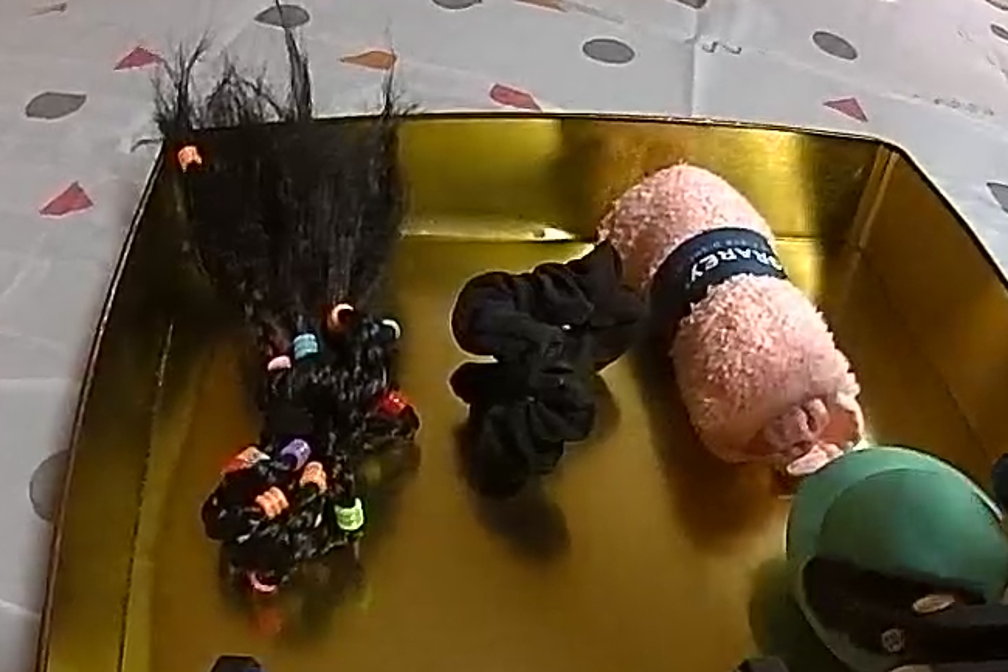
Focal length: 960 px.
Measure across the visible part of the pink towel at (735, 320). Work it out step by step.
Physical span ≈ 4.3 cm
Edges: (670, 353), (799, 289)
Span in the image = √((799 - 670)² + (353 - 289)²) = 144 px
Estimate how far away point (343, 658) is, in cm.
23.5
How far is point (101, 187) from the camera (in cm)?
36.6
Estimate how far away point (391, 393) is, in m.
0.271
